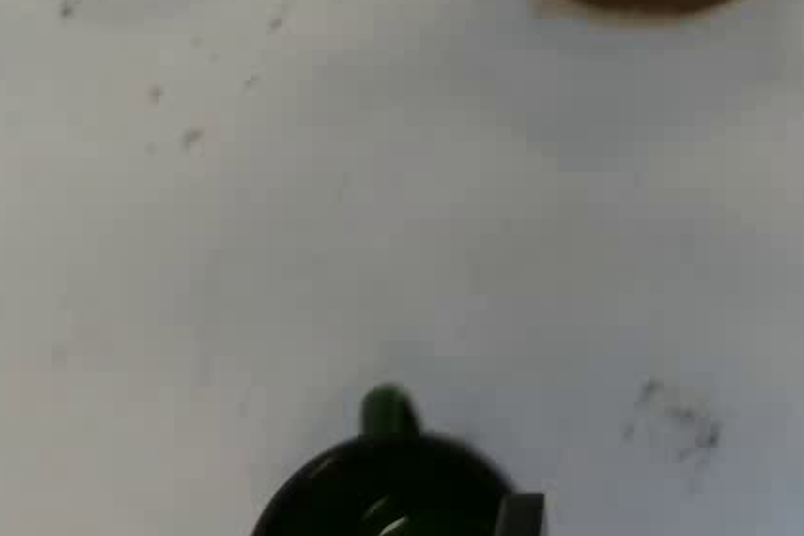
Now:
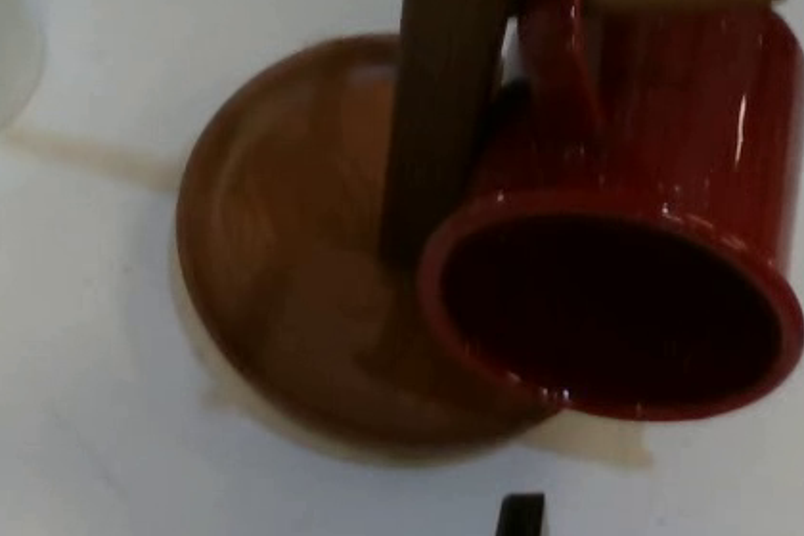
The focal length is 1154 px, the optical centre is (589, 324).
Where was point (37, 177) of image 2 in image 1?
out of view
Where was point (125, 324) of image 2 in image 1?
out of view
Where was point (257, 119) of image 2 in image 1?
out of view
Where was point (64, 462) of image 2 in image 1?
[458, 69]
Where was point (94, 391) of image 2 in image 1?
[462, 22]
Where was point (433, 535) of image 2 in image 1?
[718, 57]
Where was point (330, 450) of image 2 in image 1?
[630, 21]
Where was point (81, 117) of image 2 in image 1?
out of view
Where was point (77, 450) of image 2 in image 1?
[464, 61]
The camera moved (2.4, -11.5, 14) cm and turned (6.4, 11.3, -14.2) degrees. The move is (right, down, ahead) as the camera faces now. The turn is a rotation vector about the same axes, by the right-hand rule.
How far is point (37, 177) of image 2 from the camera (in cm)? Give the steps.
In image 1: out of view, so can't triangulate
Estimated depth ≈ 37.5 cm
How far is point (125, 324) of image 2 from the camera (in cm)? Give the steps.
In image 1: out of view, so can't triangulate
Estimated depth ≈ 36.0 cm
